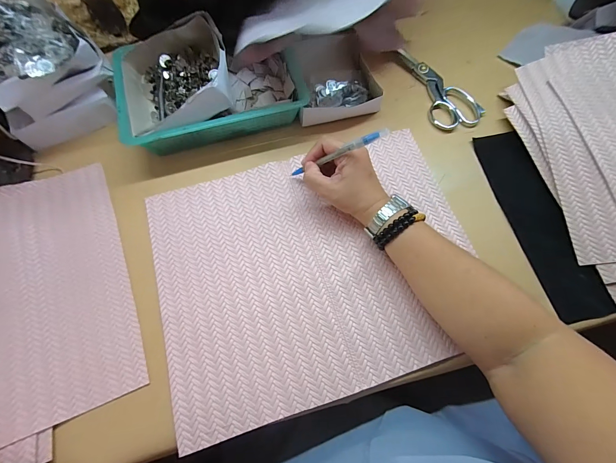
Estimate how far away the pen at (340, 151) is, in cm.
35.5
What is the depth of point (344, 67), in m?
0.437
